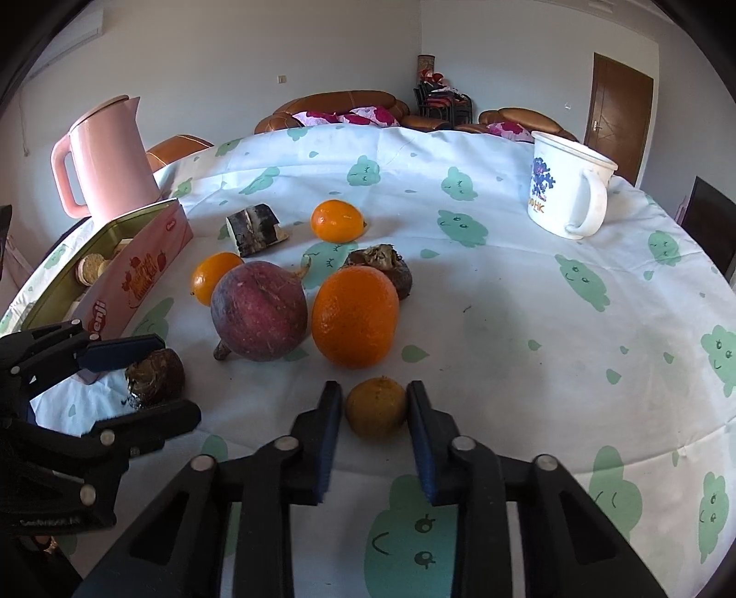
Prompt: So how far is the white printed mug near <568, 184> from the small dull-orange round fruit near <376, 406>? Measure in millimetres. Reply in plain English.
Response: The white printed mug near <568, 184> and the small dull-orange round fruit near <376, 406> are 258 millimetres apart.

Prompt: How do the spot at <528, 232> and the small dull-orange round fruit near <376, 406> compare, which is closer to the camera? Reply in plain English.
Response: Depth-wise, of the spot at <528, 232> and the small dull-orange round fruit near <376, 406>, the nearer is the small dull-orange round fruit near <376, 406>.

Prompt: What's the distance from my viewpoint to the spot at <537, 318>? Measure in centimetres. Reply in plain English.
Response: The range from the camera to the spot at <537, 318> is 16 centimetres.

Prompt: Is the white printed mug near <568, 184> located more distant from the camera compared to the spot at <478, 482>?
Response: yes

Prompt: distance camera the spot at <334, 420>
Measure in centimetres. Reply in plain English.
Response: The spot at <334, 420> sits 10 centimetres from the camera.

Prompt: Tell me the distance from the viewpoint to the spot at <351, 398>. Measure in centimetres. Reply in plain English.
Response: In camera coordinates, the spot at <351, 398> has a depth of 11 centimetres.

